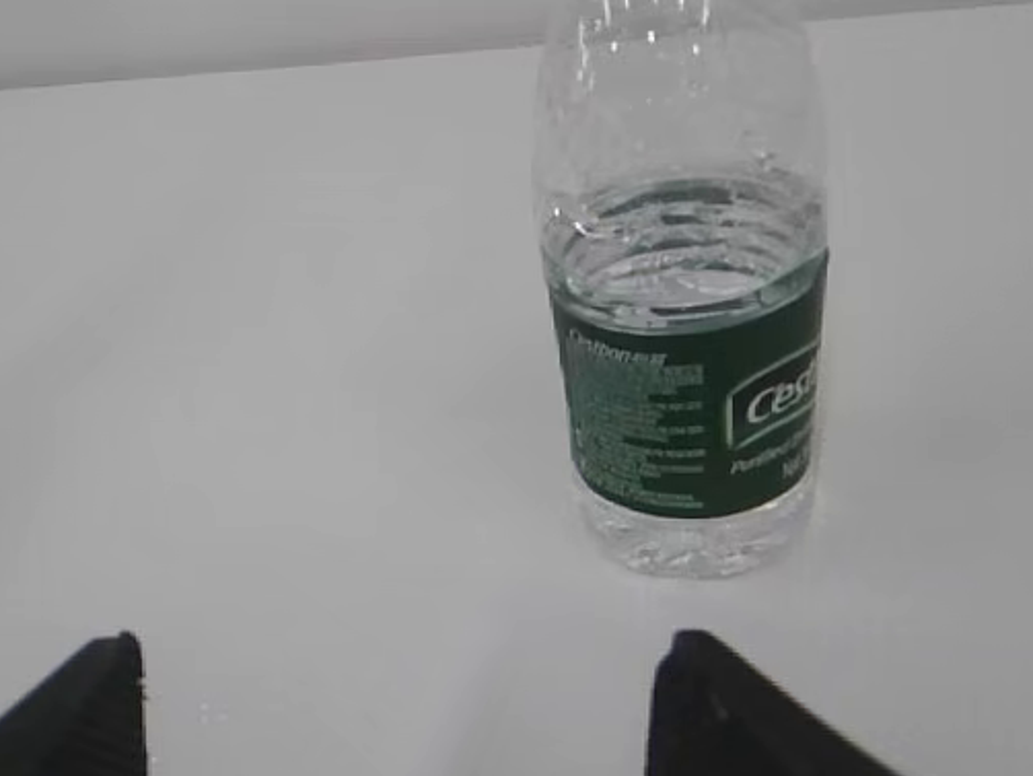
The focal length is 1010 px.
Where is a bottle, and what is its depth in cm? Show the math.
Location: (686, 309)
Endpoints: (548, 289), (824, 289)
Span in the image = 824 - 548 = 276 px
Actual span: about 5.7 cm
Distance from the camera = focal length * actual span / span in the image = 1010 * 5.7 / 276 = 20.9 cm
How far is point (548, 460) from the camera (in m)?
0.303
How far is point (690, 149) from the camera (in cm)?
19.4
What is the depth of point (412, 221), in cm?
43.3
